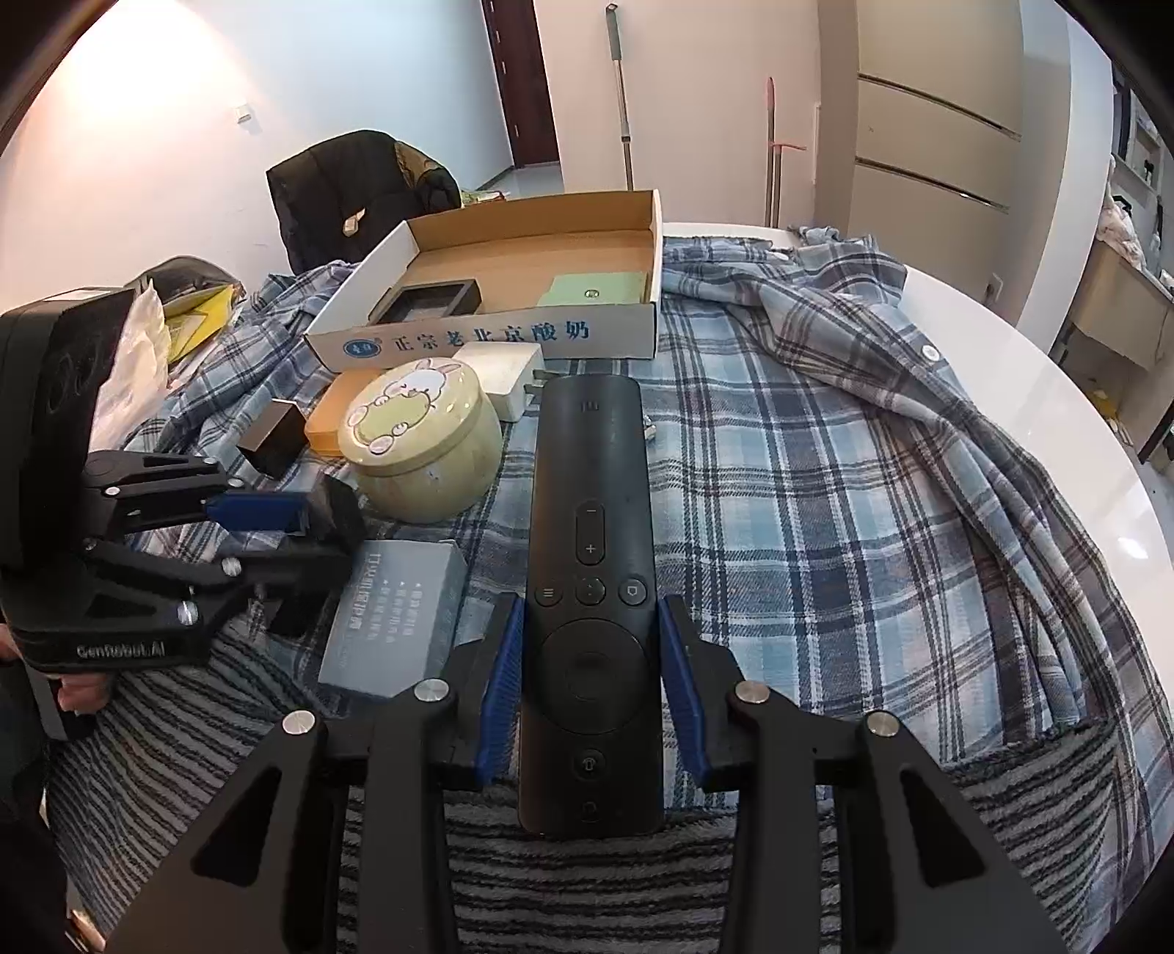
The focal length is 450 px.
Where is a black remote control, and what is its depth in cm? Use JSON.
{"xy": [593, 759], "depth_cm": 9.7}
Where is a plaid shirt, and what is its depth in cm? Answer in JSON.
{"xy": [850, 528], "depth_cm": 17.1}
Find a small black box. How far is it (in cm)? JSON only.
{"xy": [271, 445], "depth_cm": 21.9}
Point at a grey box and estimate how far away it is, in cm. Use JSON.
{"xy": [397, 614], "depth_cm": 15.1}
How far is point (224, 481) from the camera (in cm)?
15.1
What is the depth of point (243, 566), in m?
0.120
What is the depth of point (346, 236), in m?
1.180
